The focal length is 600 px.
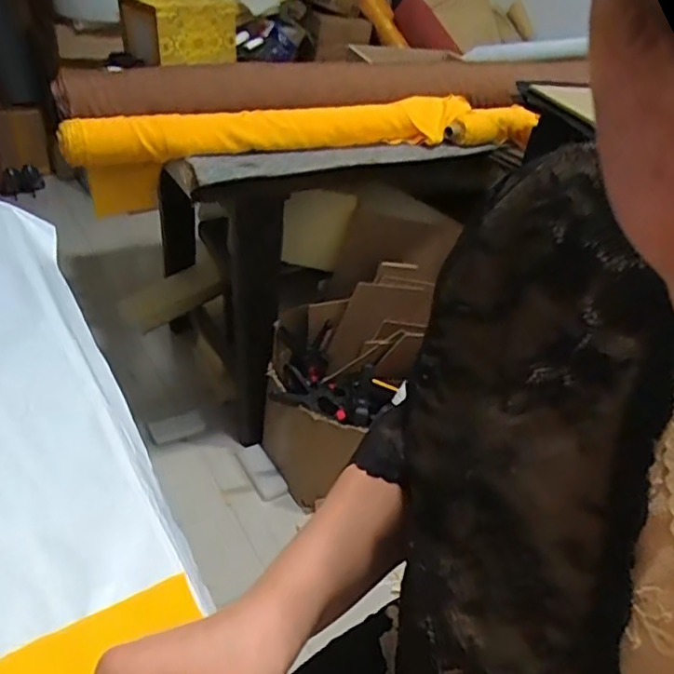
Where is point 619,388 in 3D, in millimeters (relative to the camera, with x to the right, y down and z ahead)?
(105, 19, 222)

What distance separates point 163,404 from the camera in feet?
5.686

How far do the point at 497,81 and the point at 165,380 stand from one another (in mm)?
1150

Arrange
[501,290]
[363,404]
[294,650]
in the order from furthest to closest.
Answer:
[363,404]
[294,650]
[501,290]

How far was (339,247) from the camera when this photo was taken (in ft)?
4.292

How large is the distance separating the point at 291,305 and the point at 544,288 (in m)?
1.071

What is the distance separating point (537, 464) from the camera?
9.45 inches

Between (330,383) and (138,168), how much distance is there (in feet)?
1.873

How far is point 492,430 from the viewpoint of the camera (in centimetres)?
26.8

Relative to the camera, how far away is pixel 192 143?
96.2 cm

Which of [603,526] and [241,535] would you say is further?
[241,535]

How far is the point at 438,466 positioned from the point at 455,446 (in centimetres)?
1.8

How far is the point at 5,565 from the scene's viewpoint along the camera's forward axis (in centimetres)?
40.2

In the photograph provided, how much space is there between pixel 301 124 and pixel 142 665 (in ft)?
3.099

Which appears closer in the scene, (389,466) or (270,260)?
(389,466)

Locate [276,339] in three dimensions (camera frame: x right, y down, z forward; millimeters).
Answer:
(-129, 5, 1274)

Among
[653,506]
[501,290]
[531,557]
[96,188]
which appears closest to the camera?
[653,506]

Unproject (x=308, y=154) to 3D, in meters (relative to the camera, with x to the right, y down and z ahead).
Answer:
(-0.050, -0.321, 1.053)

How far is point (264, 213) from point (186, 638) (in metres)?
0.907

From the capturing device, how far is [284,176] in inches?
39.88

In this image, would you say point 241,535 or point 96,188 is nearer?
point 96,188

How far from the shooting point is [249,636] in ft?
0.990

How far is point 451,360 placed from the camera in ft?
0.967
